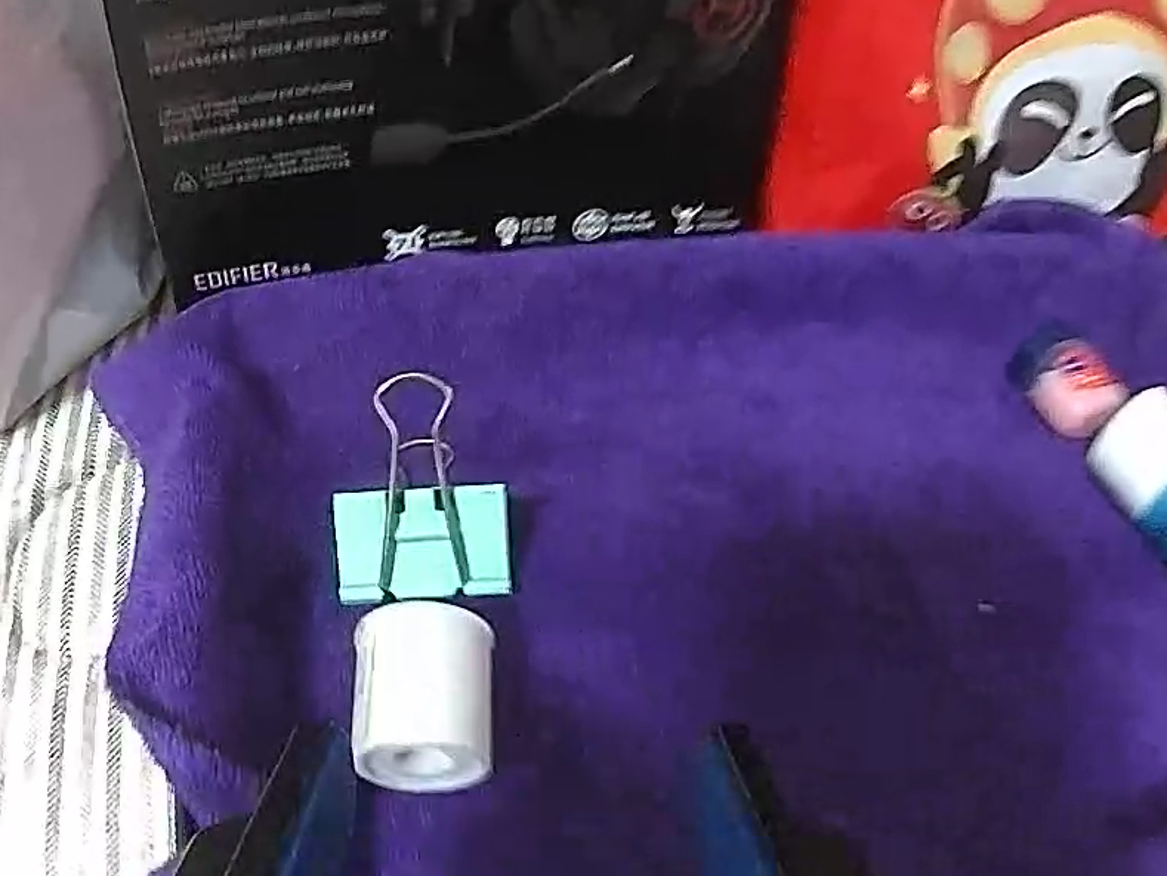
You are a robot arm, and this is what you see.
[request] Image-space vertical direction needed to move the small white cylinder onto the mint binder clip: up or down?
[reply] up
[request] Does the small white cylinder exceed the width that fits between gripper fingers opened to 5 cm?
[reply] nope
